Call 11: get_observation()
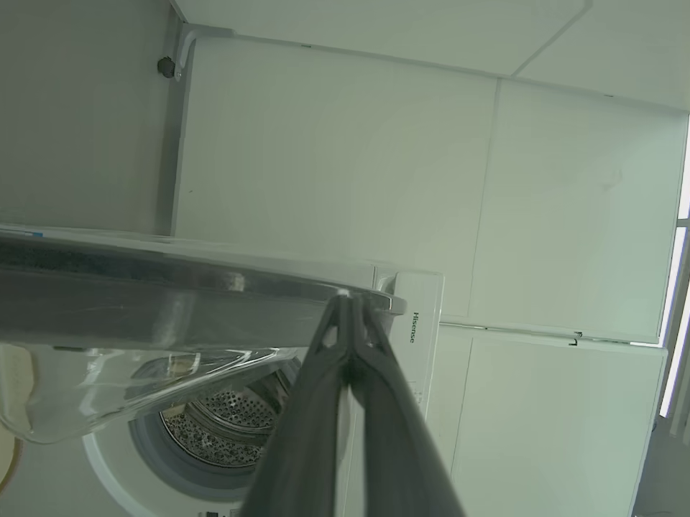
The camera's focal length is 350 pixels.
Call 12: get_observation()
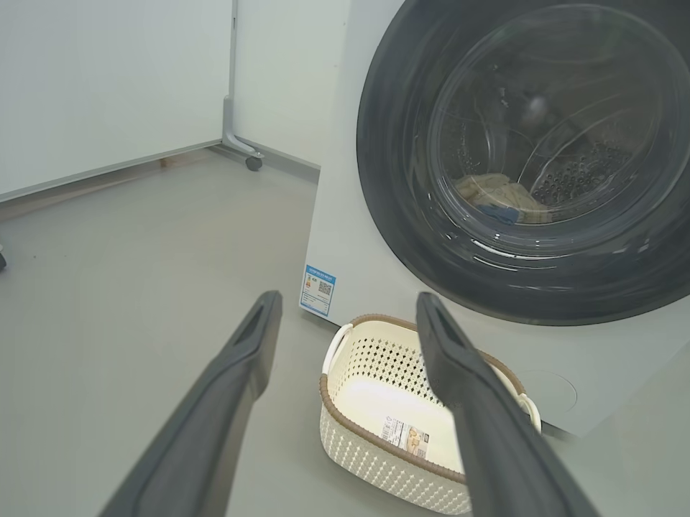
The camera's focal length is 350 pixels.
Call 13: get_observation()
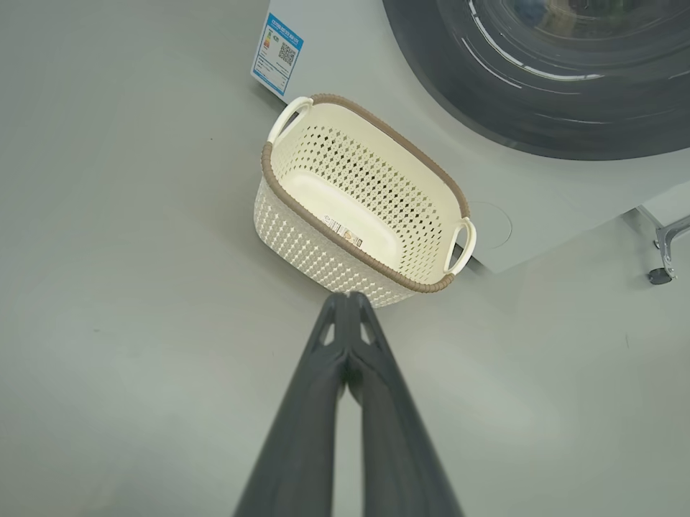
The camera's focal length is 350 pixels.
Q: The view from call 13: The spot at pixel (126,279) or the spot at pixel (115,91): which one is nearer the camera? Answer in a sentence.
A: Depth-wise, of the spot at pixel (126,279) and the spot at pixel (115,91), the nearer is the spot at pixel (126,279).
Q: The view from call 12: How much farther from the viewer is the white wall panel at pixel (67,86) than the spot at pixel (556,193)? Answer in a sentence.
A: The range offset of the white wall panel at pixel (67,86) beyond the spot at pixel (556,193) is 37 cm.
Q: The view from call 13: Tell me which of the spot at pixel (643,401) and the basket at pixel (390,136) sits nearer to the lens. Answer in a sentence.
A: In the depth comparison of the spot at pixel (643,401) and the basket at pixel (390,136), the closer one is the basket at pixel (390,136).
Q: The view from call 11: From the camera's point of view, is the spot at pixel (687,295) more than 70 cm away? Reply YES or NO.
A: YES
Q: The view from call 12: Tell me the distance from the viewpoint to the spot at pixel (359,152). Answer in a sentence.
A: The depth at the spot at pixel (359,152) is 49 cm.
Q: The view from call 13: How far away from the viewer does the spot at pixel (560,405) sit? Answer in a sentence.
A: The spot at pixel (560,405) appears at a camera distance of 63 cm.
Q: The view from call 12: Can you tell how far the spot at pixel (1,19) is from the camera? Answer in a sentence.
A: The image puts the spot at pixel (1,19) at a depth of 66 cm.
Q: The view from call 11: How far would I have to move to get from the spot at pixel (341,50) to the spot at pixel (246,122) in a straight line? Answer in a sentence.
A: The spot at pixel (341,50) and the spot at pixel (246,122) are 38 cm apart.
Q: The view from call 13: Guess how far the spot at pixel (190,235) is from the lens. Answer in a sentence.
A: The spot at pixel (190,235) sits 46 cm from the camera.
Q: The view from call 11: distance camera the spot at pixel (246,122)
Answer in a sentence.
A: From where the picture was taken, the spot at pixel (246,122) is about 111 cm away.
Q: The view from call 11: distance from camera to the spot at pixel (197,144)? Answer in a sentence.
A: Measured from the camera, the spot at pixel (197,144) is 111 cm away.
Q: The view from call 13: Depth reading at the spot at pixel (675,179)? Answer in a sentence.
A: The z-distance from the camera to the spot at pixel (675,179) is 41 cm.
